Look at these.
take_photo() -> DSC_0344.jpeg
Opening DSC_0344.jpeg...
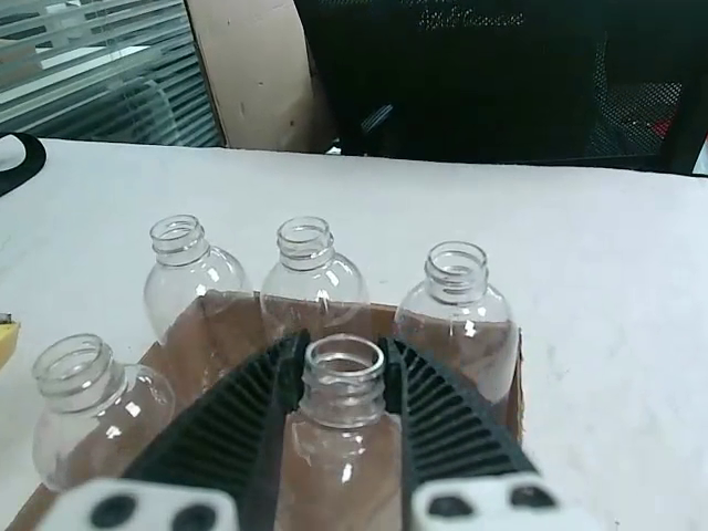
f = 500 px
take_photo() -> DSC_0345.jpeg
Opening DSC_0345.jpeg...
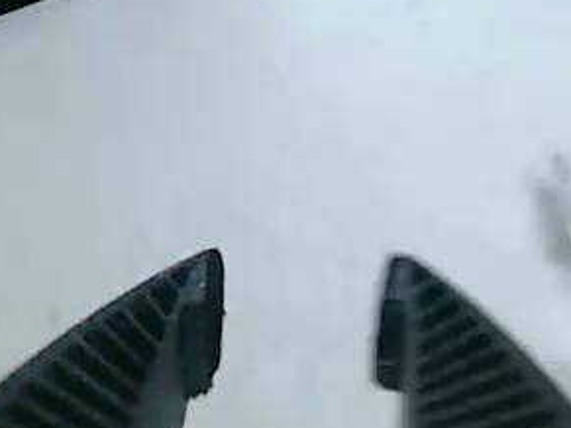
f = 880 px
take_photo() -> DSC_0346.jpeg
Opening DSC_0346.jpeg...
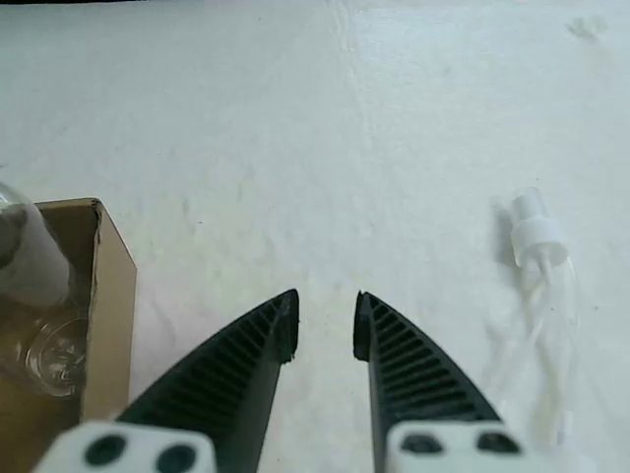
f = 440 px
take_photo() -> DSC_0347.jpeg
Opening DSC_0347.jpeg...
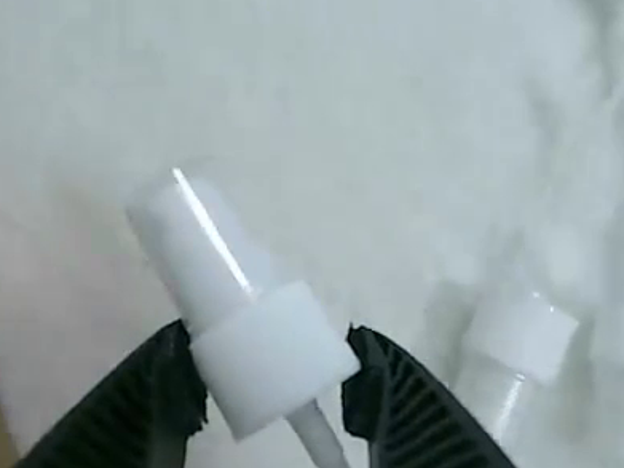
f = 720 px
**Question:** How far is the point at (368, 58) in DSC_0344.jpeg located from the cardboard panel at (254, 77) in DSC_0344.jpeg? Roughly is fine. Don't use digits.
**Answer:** sixty-eight centimetres

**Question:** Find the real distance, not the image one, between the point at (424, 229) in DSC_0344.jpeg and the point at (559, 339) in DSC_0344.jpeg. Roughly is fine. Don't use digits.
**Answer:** thirteen centimetres

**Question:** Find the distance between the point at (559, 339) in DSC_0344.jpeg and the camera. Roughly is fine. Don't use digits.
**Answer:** twenty-seven centimetres

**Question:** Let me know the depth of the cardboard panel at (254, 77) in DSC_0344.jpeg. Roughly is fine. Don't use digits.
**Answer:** one hundred fifteen centimetres

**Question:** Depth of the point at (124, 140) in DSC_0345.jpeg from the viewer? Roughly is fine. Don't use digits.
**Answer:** thirty-seven centimetres

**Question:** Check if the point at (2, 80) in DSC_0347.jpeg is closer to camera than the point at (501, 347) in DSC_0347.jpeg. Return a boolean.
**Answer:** false

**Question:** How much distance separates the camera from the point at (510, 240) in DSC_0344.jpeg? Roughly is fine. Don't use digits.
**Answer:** thirty-four centimetres

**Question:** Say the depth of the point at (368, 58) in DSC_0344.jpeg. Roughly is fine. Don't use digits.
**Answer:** fifty-six centimetres

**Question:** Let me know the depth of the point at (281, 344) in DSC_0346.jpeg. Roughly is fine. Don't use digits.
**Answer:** twelve centimetres

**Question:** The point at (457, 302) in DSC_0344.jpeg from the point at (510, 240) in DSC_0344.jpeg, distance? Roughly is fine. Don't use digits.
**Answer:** nineteen centimetres

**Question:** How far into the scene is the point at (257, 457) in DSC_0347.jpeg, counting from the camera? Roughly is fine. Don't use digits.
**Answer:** nineteen centimetres

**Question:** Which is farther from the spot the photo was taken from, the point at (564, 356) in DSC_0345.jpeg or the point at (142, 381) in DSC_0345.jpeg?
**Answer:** the point at (564, 356) in DSC_0345.jpeg

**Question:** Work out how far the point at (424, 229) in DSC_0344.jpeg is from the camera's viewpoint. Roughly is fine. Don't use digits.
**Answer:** thirty-six centimetres

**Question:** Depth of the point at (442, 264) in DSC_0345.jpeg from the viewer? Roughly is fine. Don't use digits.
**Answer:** thirty centimetres

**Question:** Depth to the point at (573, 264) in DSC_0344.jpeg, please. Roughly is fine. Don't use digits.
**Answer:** thirty-one centimetres

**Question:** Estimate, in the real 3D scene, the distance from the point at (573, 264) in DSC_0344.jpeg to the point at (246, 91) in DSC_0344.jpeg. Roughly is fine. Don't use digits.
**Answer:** ninety-nine centimetres

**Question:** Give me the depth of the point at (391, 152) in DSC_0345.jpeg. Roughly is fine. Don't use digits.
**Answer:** thirty-four centimetres

